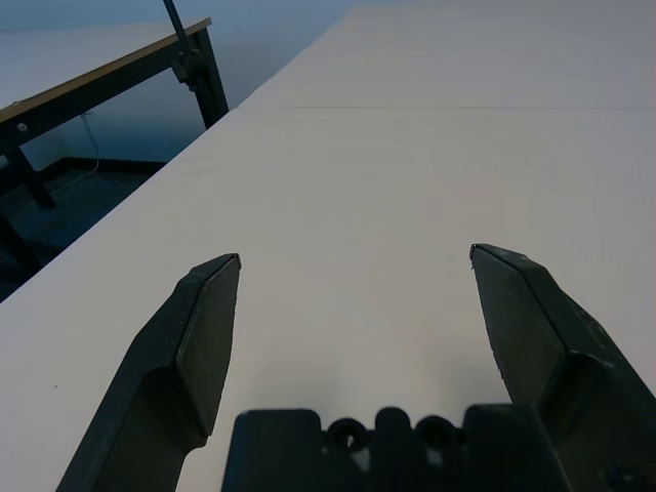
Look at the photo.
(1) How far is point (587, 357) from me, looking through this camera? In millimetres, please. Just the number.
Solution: 74
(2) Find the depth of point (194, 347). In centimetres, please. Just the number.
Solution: 8.6
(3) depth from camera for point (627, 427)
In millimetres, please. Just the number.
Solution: 66
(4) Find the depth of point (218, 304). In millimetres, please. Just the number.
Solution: 106
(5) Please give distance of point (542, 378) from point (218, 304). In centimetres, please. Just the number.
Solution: 7.8
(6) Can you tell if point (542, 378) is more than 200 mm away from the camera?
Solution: No.
